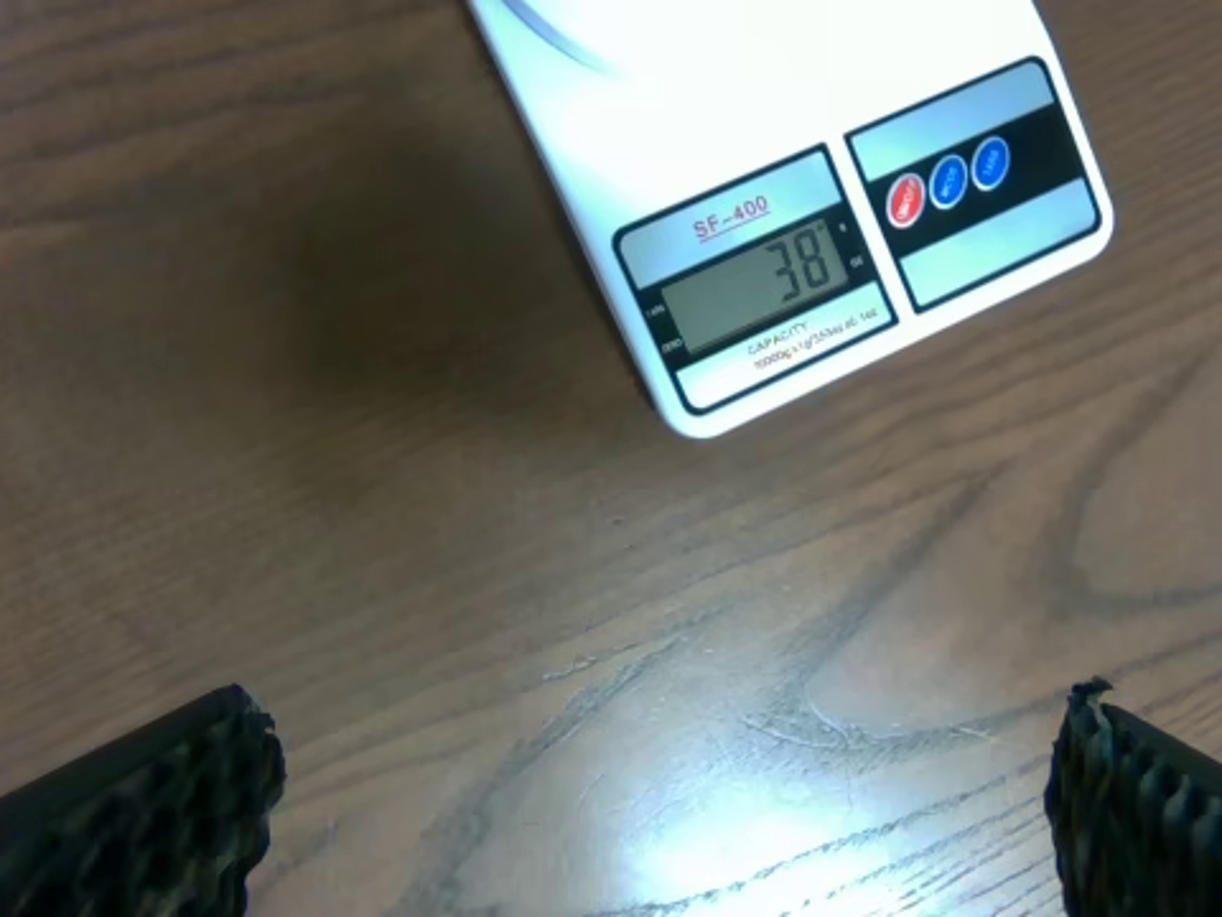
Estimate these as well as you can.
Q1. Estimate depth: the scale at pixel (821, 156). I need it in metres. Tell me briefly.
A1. From the lens, the scale at pixel (821, 156) is about 0.233m away.

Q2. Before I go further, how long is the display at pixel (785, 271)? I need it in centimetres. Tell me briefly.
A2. A ruler laid along the display at pixel (785, 271) would read about 5.1cm.

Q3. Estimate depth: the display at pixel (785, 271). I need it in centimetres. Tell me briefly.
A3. Seen from the camera, the display at pixel (785, 271) lies at a depth of 23.2cm.

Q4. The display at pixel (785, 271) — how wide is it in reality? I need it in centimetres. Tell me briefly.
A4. The physical width of the display at pixel (785, 271) comes out to 1.9cm.

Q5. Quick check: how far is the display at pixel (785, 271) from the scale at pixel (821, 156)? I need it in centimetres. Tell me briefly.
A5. The straight-line distance between the display at pixel (785, 271) and the scale at pixel (821, 156) is 3.4cm.

